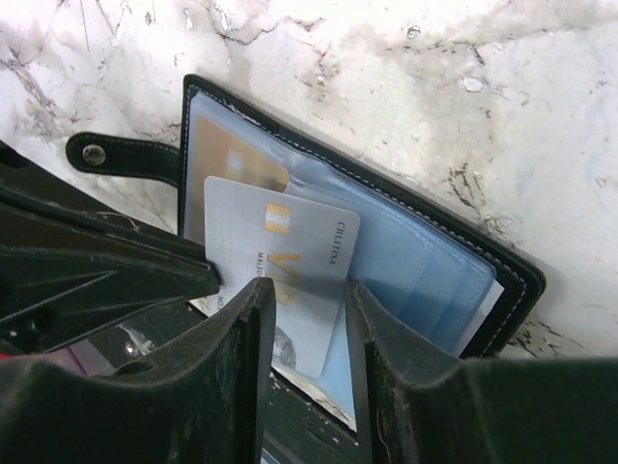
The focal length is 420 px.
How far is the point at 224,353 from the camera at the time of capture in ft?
0.274

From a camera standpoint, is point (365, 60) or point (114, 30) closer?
point (365, 60)

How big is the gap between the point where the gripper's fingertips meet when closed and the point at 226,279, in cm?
3.8

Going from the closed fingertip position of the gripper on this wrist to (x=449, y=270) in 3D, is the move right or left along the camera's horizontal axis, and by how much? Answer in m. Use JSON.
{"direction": "right", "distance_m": 0.042}

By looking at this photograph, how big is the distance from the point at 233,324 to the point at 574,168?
0.092m

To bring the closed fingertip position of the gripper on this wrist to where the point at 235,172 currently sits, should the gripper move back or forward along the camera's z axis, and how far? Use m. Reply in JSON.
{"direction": "forward", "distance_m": 0.024}

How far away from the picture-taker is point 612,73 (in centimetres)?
9.1

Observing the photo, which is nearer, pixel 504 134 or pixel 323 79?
pixel 504 134

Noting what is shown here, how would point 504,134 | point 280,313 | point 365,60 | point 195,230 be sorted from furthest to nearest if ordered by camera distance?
point 195,230 → point 280,313 → point 365,60 → point 504,134

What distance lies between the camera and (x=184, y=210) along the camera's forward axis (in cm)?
20.5

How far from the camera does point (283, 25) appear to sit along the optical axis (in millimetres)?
147

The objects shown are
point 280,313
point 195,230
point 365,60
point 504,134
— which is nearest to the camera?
point 504,134

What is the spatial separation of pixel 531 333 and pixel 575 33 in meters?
0.080

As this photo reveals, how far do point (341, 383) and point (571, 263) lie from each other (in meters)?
0.101

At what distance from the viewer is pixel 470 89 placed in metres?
0.112

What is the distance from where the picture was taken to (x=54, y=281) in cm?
15.1

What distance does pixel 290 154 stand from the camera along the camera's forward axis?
0.499ft

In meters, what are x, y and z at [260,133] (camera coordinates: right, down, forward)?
(-0.018, -0.037, 0.159)

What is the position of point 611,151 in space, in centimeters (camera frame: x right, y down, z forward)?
(7.2, -1.9, 9.6)

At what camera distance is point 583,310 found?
109 mm

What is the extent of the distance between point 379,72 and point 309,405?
0.155 metres

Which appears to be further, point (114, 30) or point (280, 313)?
point (114, 30)

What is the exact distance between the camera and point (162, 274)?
15.5 centimetres

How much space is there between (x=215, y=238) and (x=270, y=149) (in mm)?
39

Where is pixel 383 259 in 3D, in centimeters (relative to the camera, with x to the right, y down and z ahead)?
(2.5, 0.9, 13.7)

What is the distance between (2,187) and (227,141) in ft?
0.253

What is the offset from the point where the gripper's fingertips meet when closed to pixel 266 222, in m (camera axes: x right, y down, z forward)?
(-0.015, -0.023, 0.001)
